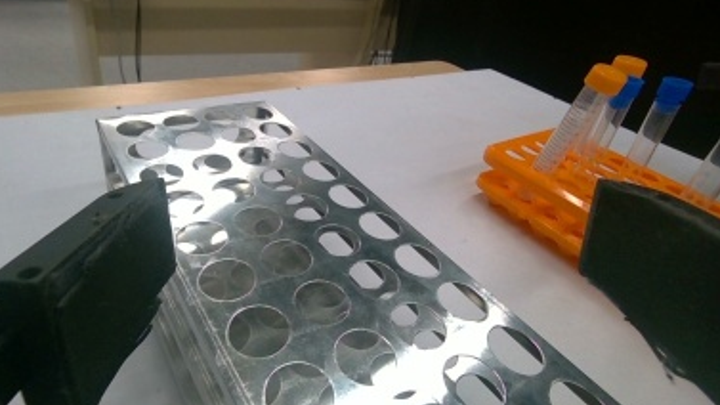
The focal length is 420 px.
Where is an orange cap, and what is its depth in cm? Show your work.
Position in the image: (606, 79)
Opposite edges: (590, 70), (619, 87)
Apparent size = √((619 − 590)² + (87 − 70)²) = 34 px
Real size ≈ 2.0 cm
Distance = focal length × real size ÷ apparent size = 420 × 2.0 ÷ 34 = 24.7 cm
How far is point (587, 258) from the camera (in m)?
0.092
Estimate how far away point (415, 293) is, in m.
0.150
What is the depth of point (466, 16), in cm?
147.9
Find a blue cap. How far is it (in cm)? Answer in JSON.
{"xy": [619, 102], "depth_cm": 26.9}
